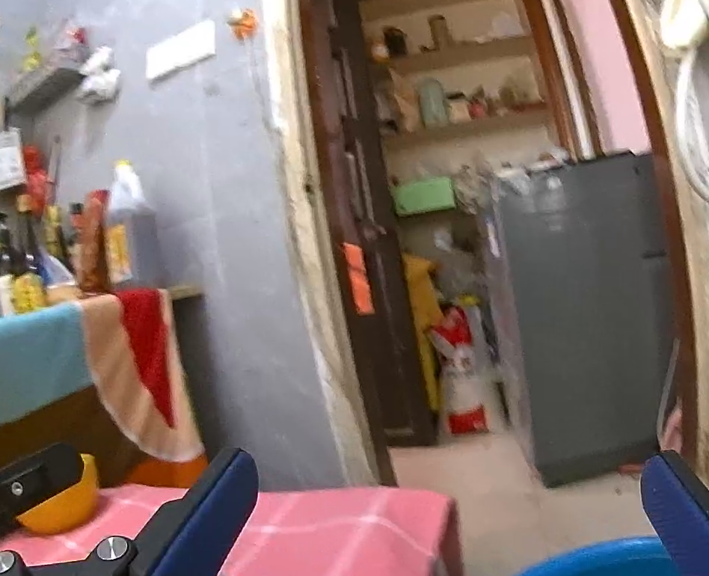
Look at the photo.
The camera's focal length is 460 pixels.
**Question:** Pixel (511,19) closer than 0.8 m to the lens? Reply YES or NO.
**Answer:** NO

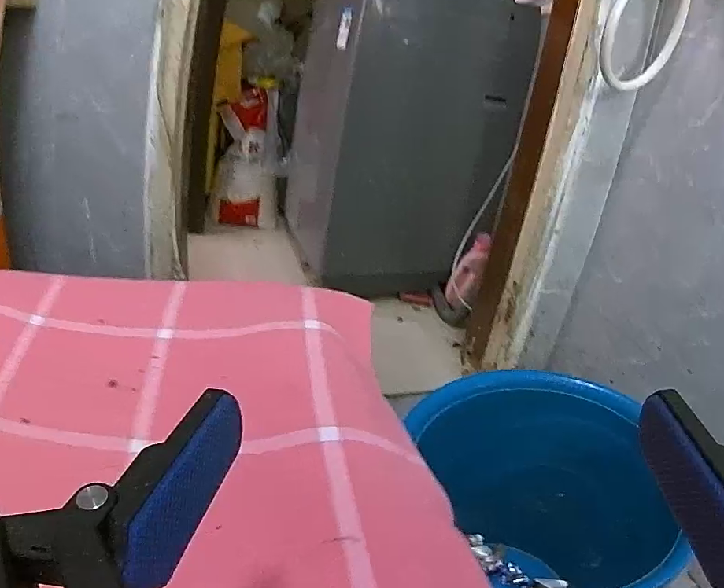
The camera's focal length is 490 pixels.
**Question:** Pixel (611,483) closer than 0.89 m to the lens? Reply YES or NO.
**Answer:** YES

